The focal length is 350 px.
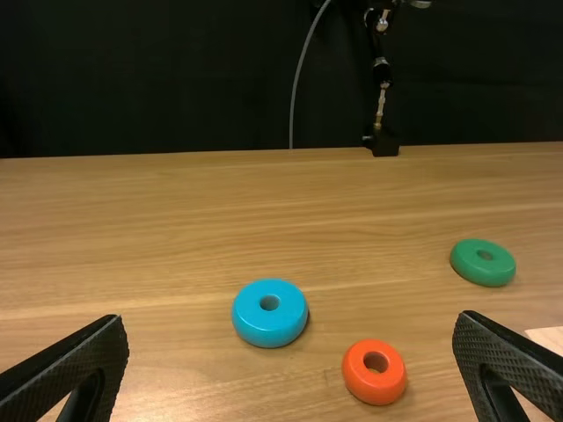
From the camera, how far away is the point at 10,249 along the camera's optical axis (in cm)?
35.6

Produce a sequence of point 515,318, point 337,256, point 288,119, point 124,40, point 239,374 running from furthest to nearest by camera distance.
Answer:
point 288,119 > point 124,40 > point 337,256 > point 515,318 > point 239,374

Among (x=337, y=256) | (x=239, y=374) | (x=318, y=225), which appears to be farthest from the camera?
(x=318, y=225)

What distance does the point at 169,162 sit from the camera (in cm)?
55.6

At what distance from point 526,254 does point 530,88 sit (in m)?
0.552

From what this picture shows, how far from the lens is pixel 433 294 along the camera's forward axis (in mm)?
315

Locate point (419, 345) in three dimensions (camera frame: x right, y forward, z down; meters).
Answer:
(0.105, 0.268, 0.107)

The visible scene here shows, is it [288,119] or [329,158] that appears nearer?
[329,158]

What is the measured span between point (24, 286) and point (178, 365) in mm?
178

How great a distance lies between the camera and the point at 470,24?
0.661 m

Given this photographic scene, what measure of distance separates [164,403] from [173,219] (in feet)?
0.752

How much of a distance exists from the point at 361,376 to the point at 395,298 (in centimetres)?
10.5

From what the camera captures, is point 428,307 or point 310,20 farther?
point 310,20

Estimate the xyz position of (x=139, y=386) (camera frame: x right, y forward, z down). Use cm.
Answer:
(-9.9, 23.3, 12.1)

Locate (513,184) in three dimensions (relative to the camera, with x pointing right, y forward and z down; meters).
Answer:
(0.351, 0.523, -0.038)

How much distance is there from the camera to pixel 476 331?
0.235 feet

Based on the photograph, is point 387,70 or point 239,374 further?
point 387,70

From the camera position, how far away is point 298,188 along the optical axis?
491mm

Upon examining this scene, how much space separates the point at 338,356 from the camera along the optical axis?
25.7 centimetres

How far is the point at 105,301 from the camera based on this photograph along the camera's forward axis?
298 millimetres

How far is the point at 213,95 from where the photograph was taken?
0.647m

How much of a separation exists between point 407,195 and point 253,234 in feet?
0.758

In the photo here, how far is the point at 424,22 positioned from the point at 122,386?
73.8cm
